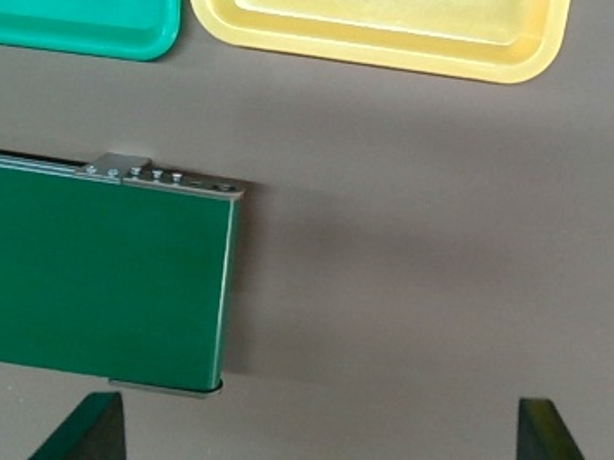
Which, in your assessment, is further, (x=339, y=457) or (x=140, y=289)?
(x=339, y=457)

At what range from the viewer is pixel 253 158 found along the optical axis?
527 mm

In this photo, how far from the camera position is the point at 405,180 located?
519 millimetres

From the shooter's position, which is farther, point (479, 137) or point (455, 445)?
point (455, 445)

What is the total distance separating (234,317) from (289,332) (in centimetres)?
4.8

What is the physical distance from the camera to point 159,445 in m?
0.62

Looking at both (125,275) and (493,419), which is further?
(493,419)

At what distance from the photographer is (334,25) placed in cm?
48.5

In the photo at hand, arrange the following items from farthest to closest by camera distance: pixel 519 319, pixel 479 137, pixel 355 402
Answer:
pixel 355 402 → pixel 519 319 → pixel 479 137

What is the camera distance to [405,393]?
0.58 metres

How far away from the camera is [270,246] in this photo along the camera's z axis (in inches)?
21.59

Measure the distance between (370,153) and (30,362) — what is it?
295mm

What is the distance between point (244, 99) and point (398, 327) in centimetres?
22.4

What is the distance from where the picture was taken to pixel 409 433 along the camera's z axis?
1.934 ft

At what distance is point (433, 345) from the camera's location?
560mm

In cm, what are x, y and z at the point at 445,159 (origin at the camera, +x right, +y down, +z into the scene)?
(10.8, -5.4, 51.0)

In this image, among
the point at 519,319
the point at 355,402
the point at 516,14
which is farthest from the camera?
the point at 355,402

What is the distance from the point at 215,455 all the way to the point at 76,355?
0.17 metres

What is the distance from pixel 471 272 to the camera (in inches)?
21.14

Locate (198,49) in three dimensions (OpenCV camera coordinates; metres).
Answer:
(-0.082, -0.137, 0.505)

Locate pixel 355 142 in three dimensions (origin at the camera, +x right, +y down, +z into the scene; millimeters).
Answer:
(38, -68, 514)

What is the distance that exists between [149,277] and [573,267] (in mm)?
327

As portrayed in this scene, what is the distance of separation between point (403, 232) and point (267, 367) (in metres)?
0.17
